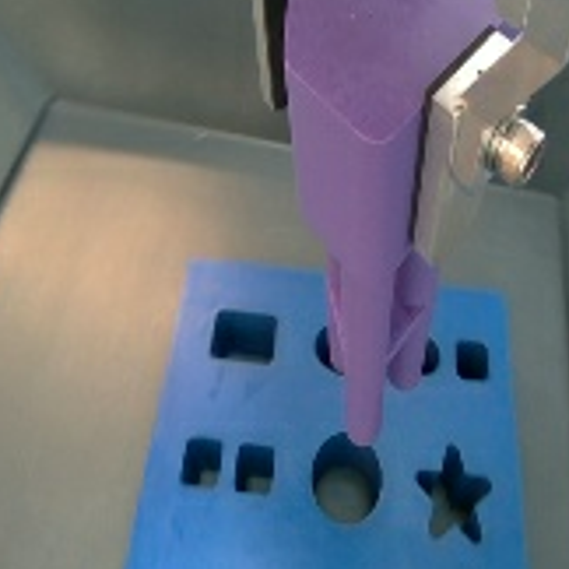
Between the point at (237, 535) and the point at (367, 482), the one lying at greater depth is the point at (367, 482).
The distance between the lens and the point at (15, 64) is 52.0 cm.
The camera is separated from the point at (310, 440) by 34.5 cm.
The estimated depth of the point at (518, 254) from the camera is 45.2 cm.
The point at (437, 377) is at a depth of 35.8 cm.
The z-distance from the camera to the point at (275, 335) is 39.7 cm.
